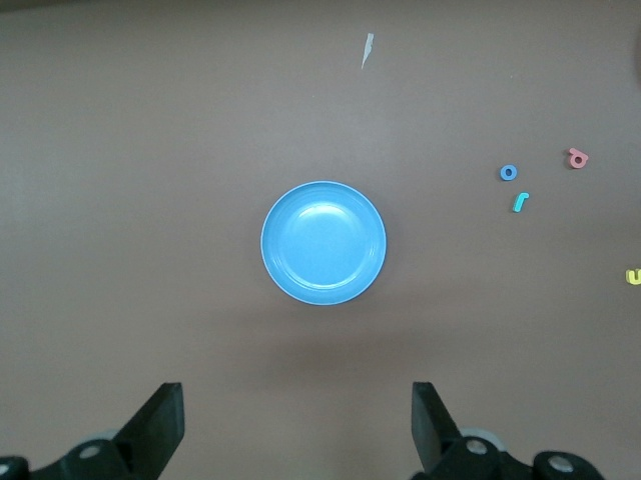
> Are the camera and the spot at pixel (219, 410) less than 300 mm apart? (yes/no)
No
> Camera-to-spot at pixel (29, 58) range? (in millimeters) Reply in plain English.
Depth: 623 mm.
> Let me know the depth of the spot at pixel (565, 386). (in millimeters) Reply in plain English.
About 644 mm.
